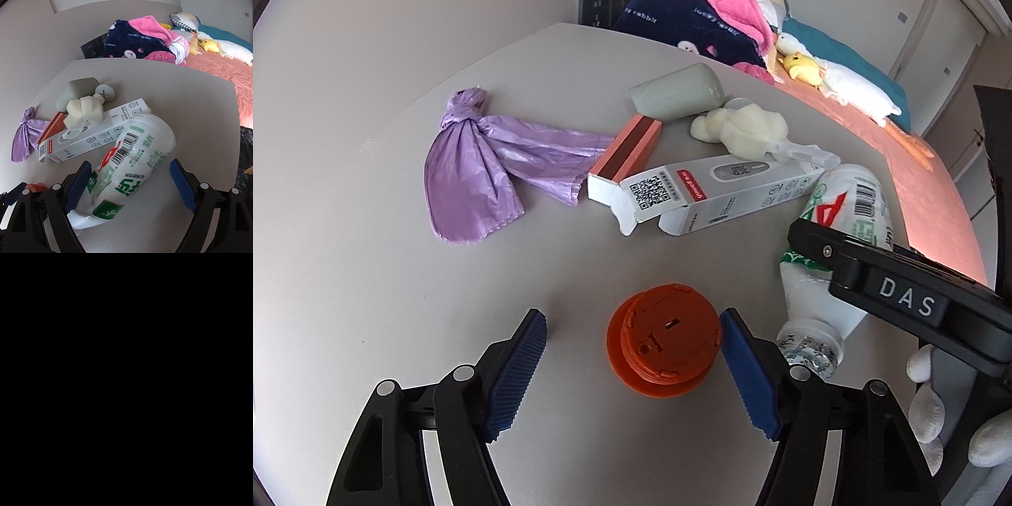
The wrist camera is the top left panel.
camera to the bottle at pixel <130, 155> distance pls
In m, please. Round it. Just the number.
0.09

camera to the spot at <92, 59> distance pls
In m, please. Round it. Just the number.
0.33

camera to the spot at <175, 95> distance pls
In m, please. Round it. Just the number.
0.17

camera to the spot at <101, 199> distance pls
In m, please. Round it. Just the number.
0.08

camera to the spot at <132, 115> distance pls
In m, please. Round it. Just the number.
0.13

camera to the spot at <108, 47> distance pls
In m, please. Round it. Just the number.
0.40

